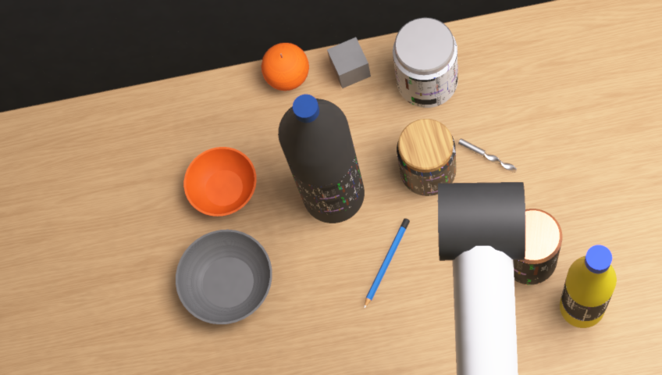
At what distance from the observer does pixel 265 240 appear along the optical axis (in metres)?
1.711

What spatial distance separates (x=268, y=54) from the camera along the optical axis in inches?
68.67

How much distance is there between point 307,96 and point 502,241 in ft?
1.578

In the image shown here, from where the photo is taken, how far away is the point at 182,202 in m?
1.743

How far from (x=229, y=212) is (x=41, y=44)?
67.7cm

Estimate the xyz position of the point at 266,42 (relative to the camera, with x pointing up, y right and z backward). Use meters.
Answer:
(0.274, -0.122, -2.315)

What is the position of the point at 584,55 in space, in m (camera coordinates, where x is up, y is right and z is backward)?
(0.190, 0.363, -1.752)

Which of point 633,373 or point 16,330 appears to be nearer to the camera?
point 633,373

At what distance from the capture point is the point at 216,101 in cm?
179.1

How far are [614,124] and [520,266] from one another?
0.280 metres

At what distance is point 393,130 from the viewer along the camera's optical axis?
68.71 inches

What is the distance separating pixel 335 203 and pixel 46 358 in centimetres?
45.6

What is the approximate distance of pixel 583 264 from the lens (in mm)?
1447

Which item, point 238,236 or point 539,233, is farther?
point 238,236

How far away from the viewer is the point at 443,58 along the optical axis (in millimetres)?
1641

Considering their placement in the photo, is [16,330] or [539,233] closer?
[539,233]

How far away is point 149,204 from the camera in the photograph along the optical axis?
5.735 ft
